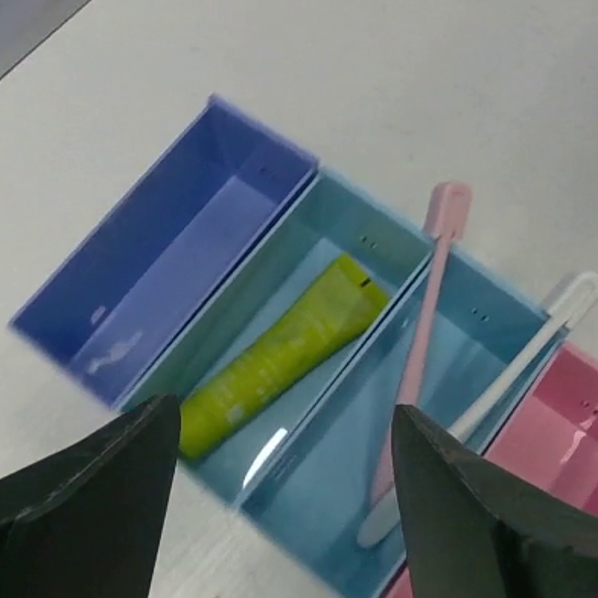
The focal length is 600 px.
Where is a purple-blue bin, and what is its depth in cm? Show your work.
Position in the image: (128, 289)
Edge pixels: (62, 367), (265, 126)
Apparent size = √((265 − 62)² + (367 − 126)²) = 315 px
Physical size ≈ 18.3 cm
Distance from the camera = focal length × physical size / apparent size = 600 × 18.3 / 315 = 34.9 cm
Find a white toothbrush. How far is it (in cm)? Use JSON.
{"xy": [585, 289], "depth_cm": 27.6}
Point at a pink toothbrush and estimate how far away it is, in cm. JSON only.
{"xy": [449, 206], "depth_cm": 28.6}
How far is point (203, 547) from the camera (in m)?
0.34
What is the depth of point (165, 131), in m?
0.41
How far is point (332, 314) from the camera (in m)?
0.35
